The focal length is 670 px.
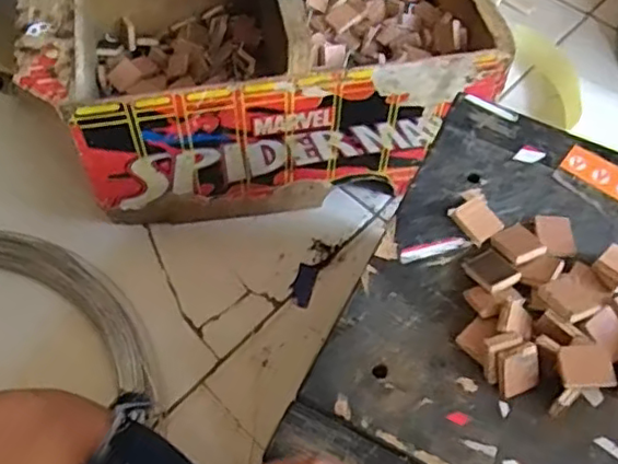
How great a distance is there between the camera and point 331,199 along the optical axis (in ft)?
2.155

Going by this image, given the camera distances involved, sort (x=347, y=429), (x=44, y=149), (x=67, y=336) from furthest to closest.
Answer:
1. (x=44, y=149)
2. (x=67, y=336)
3. (x=347, y=429)

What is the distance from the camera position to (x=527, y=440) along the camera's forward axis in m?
0.335

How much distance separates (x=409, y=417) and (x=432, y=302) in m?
0.066

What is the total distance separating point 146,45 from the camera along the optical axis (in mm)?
616

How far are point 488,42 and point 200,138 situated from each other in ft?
0.800

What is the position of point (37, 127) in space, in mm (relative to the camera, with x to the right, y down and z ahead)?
(-298, -115, 727)

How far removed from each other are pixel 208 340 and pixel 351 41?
28.9 cm

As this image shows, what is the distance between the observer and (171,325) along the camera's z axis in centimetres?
57.4

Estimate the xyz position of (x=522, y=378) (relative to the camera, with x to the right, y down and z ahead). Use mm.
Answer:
(107, 73, 340)

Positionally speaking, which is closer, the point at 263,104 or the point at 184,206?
the point at 263,104

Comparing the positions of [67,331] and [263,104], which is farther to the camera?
[67,331]

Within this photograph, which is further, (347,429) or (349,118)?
(349,118)

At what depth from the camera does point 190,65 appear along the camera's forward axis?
0.592m

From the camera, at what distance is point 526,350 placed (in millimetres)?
336

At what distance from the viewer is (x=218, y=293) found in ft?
1.955

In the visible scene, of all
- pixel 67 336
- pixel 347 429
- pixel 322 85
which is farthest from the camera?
pixel 67 336

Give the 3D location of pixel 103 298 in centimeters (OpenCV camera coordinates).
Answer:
(-17.7, 5.7, 57.1)

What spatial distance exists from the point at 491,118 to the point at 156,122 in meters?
0.245

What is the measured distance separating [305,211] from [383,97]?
15.6 cm

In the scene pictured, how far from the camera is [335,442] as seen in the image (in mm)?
327

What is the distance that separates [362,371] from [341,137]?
0.881 ft

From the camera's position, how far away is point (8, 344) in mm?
574
